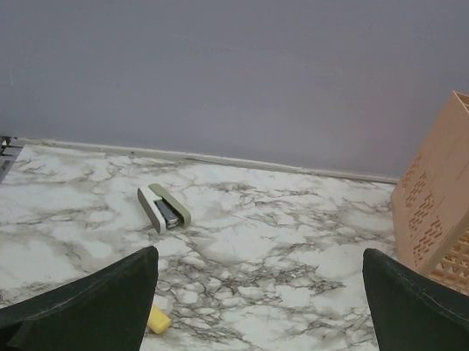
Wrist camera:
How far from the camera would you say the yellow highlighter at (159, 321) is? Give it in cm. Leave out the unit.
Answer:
42.2
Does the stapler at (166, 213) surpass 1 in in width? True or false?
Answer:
true
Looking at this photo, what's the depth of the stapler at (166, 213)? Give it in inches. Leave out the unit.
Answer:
22.1
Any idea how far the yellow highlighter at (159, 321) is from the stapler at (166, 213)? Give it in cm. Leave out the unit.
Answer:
19.7
